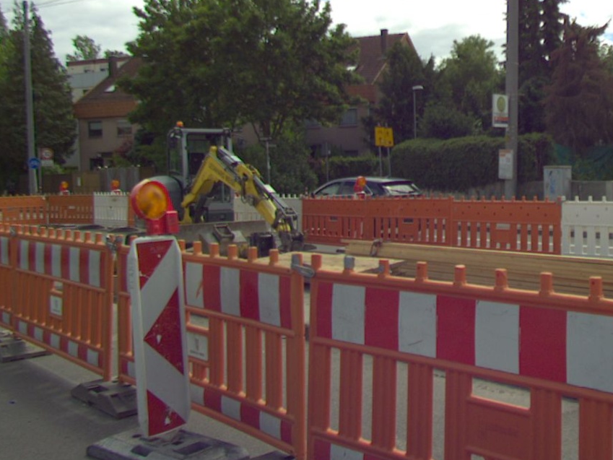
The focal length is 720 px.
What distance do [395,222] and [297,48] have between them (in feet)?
67.8

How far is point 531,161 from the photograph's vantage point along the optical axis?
20.2 metres

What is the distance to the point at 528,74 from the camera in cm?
2643

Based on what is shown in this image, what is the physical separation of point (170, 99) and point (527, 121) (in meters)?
16.2

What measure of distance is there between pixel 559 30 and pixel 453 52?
1125 inches

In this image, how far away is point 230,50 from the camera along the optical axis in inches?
1123

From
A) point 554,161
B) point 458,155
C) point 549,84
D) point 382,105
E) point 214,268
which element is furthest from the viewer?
point 382,105

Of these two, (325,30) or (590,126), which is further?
(325,30)

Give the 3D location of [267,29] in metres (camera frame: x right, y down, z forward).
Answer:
(-1.54, -7.91, 29.37)

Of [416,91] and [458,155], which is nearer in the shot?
[458,155]

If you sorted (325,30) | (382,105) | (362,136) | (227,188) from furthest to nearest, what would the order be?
(362,136), (382,105), (325,30), (227,188)

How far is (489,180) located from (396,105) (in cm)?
2135

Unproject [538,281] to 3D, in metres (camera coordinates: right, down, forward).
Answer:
(2.48, 0.55, 7.49)

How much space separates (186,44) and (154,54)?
308 centimetres

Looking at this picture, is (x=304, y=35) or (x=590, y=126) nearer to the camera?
(x=590, y=126)

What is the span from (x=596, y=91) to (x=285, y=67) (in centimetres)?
1277

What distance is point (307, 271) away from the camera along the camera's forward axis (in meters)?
8.48

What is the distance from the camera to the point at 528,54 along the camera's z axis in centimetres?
2665

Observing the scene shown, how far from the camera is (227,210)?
1471 cm

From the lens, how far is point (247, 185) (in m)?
11.5

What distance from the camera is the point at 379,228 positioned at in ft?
43.3

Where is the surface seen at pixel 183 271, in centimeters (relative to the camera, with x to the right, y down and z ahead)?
(-187, 61, 1186)

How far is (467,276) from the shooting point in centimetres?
811
